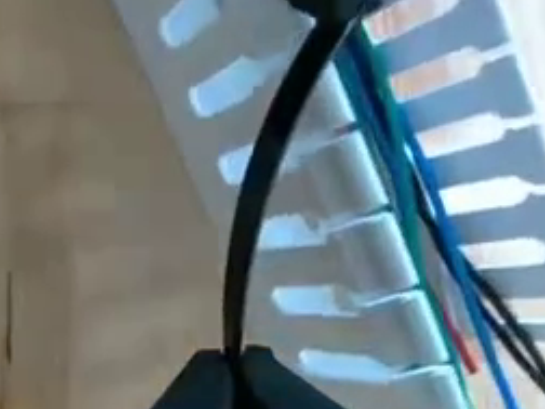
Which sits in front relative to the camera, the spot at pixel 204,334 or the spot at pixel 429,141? spot at pixel 204,334
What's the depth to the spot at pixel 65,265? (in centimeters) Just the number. 12
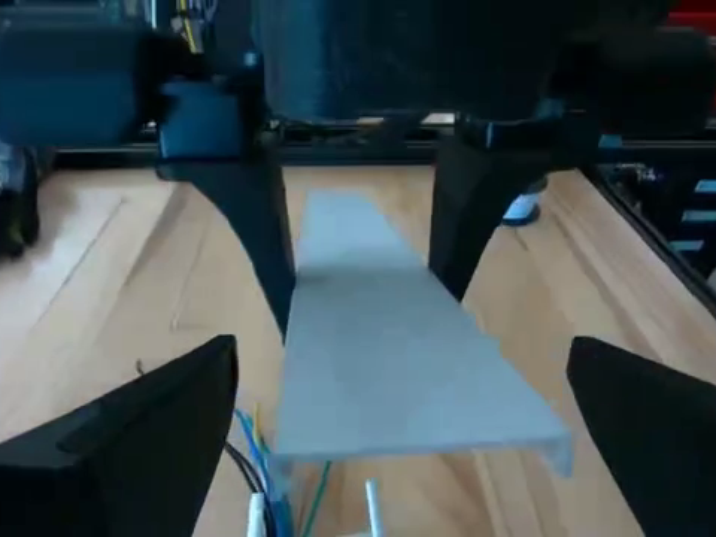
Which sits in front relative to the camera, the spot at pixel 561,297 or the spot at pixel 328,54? spot at pixel 328,54
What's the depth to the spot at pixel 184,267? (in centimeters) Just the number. 40
